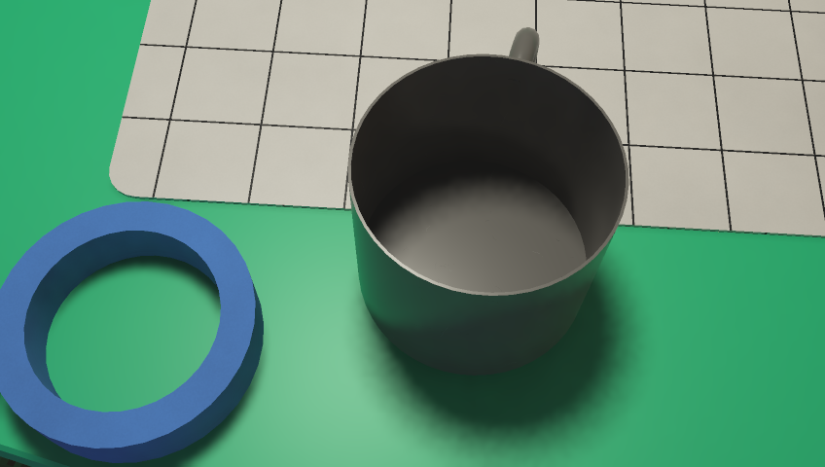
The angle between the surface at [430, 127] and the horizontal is 90°.
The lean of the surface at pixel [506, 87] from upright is 0°.
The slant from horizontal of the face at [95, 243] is 89°.
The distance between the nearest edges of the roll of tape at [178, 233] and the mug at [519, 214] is 4.3 cm.
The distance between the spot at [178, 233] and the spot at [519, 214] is 14.4 cm.
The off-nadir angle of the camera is 27°.
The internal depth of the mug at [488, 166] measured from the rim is 7.4 cm.
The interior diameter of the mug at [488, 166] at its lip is 9.6 cm.
